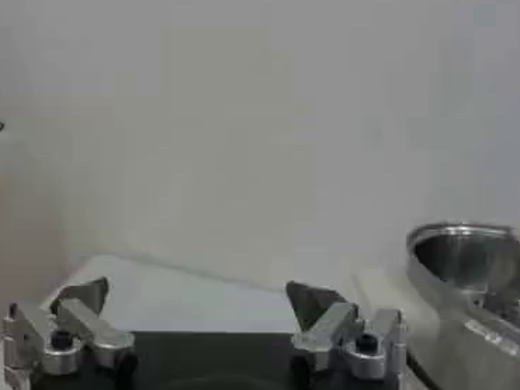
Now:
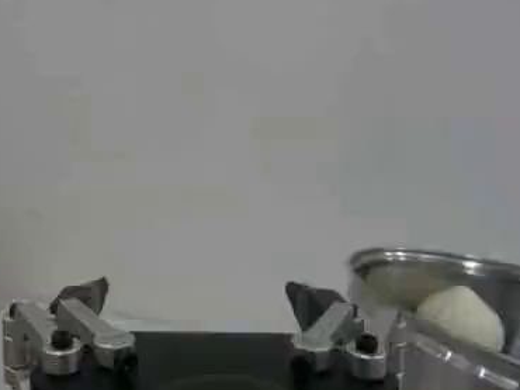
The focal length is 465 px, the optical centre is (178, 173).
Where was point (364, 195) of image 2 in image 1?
[440, 164]
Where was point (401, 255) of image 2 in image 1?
[465, 230]
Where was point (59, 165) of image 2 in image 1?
[135, 134]
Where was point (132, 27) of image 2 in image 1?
out of view
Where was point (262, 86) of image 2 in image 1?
[333, 54]
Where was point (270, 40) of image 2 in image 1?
[343, 5]
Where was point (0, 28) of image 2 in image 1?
[78, 5]
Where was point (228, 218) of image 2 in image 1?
[297, 186]
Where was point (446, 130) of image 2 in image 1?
out of view
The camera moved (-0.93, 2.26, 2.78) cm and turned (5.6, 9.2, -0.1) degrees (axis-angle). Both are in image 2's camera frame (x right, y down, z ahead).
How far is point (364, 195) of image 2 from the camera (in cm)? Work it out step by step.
Same point in image 1: (440, 164)
Lens distortion: small
With the camera's turn undone = (440, 164) rotated by (-5.6, -9.2, 0.1) degrees = (350, 209)
Parallax in x = 350 - 364 = -14 px
Pixels from centre = 350 - 178 = 172 px
Depth = (focal length * move right - pixels from centre * move ahead) / parallax = (465 * (-0.93) - 172 * 2.78) / (-14) = (-432.45 - 478.16) / (-14) = -910.61 / (-14) = 65.0 cm
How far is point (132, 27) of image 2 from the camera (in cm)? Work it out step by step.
Same point in image 1: out of view, so can't triangulate
Estimated depth ≈ 67.3 cm
